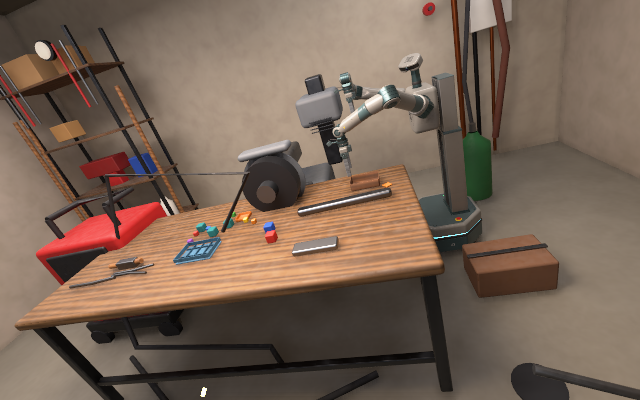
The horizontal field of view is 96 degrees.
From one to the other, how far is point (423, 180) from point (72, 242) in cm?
341.2

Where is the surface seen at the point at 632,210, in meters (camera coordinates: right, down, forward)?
(2.322, 0.078, 2.164)

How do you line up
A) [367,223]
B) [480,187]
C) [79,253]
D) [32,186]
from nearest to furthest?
[367,223], [79,253], [480,187], [32,186]

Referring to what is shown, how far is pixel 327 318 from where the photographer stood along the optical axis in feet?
6.83

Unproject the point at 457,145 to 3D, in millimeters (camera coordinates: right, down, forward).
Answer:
(972, -385, 2059)

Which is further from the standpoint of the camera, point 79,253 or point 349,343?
point 79,253

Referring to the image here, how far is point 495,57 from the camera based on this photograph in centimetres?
312.7

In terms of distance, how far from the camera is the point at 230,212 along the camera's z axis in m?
1.50

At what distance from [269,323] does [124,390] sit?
107.1 cm

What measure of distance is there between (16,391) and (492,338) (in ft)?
11.59

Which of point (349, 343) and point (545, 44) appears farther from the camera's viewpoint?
point (545, 44)

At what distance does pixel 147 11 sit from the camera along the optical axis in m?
3.30

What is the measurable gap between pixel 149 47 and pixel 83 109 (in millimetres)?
1382

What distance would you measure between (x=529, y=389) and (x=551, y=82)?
322.1 centimetres

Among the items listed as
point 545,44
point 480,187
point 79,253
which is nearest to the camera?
point 79,253

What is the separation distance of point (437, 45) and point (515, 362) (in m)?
3.00

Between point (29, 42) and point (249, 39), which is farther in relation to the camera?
point (29, 42)

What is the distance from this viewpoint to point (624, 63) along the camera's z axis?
2.37m

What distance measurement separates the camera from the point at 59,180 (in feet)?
12.17

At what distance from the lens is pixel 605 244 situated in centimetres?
196.6

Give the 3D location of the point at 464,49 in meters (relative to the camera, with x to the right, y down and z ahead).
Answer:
(1.451, -1.511, 2.925)

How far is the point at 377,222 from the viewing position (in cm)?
142.1

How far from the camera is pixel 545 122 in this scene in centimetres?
336.7
